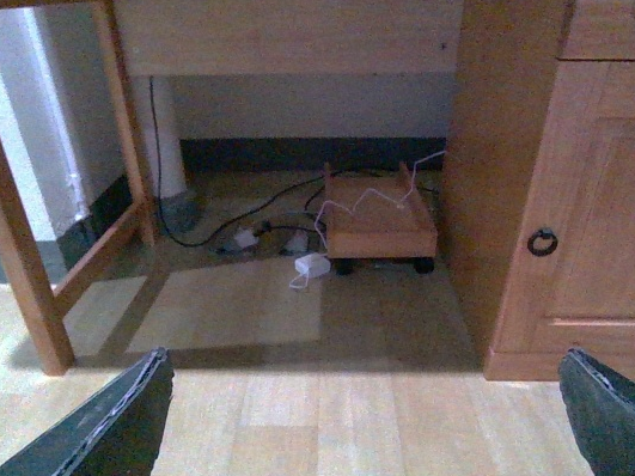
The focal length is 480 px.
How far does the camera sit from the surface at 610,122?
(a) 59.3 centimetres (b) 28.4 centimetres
(a)

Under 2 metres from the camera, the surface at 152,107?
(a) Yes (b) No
(a)

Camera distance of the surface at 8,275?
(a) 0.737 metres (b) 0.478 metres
(a)

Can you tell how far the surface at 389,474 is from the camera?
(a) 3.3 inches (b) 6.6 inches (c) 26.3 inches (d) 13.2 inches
(c)

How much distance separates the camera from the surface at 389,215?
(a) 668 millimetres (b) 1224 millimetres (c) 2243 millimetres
(b)

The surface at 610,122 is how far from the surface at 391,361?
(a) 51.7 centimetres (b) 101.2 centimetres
(a)

